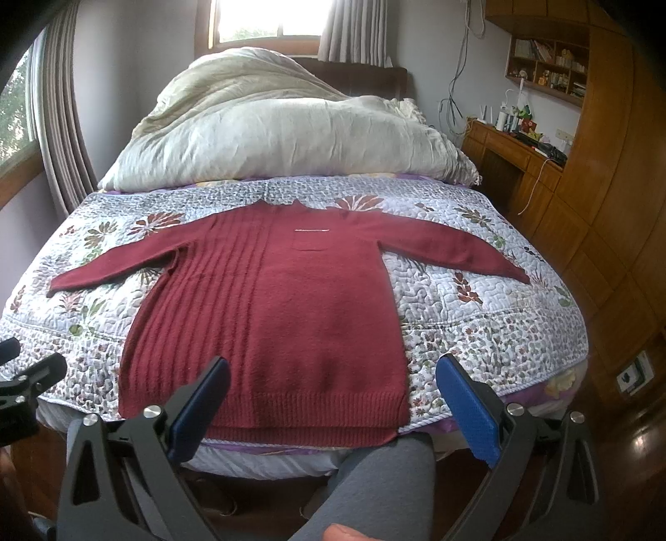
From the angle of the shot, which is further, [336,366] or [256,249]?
[256,249]

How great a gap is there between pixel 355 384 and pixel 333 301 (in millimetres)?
151

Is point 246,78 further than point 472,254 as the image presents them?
Yes

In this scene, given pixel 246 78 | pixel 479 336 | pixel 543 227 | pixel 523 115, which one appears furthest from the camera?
pixel 523 115

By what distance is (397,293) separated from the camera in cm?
46.5

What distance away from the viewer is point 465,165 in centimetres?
92.8

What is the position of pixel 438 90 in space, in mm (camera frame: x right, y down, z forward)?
(940, -1742, 1667)

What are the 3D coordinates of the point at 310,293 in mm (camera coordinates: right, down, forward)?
(-41, 16, 457)

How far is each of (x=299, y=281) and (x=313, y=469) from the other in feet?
1.13

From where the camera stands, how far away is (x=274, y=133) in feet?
2.50

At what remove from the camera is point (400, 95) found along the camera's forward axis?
5.438 feet

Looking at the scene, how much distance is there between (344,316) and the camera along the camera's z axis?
1.404ft

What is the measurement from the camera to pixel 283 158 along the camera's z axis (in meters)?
0.82

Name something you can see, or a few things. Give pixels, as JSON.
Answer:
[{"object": "wall socket", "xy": [632, 375]}]

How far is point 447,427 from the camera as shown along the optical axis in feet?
1.08

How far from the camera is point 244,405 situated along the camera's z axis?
0.32m

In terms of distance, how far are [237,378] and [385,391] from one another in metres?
0.22

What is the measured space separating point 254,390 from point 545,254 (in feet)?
6.23
